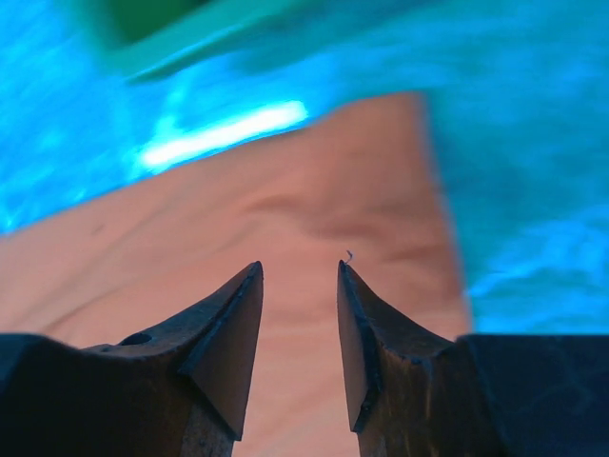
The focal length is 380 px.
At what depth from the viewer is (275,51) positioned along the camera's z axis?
174 mm

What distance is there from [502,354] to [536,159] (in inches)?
6.29

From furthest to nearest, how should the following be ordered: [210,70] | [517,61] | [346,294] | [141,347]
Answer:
[210,70], [517,61], [346,294], [141,347]

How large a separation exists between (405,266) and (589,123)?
0.330ft

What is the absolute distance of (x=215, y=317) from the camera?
0.092m

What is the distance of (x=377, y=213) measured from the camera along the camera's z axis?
0.615 ft

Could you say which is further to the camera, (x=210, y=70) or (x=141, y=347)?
(x=210, y=70)

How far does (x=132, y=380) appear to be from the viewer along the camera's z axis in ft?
0.153

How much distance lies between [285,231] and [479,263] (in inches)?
3.91

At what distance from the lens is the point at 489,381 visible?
0.103 ft

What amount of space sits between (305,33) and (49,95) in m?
0.152

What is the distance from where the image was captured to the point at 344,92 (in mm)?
173

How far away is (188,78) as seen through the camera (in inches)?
7.38

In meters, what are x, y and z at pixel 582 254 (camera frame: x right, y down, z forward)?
(0.126, 0.013, 0.172)

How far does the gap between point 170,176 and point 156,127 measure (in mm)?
27

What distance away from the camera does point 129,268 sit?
0.234 metres

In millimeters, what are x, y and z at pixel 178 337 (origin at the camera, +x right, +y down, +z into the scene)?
(-28, 23, 79)

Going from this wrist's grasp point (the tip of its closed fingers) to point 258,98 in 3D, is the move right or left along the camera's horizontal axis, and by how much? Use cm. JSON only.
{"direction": "left", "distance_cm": 2.1}

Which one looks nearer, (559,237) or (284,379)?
(559,237)

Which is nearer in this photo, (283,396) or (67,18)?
(67,18)

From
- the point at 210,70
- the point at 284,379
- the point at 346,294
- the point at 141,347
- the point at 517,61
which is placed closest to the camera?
the point at 141,347

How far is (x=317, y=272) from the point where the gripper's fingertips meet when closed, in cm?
5.7

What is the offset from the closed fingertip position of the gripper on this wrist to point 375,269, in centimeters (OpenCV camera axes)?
(3.9, 0.4, 4.8)

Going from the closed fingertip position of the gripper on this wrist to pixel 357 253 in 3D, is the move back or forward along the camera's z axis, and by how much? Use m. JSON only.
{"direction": "forward", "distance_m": 0.048}

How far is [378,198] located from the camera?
0.607 ft

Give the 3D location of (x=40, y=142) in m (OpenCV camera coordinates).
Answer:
(-0.162, -0.050, 0.220)

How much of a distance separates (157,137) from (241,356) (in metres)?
0.143
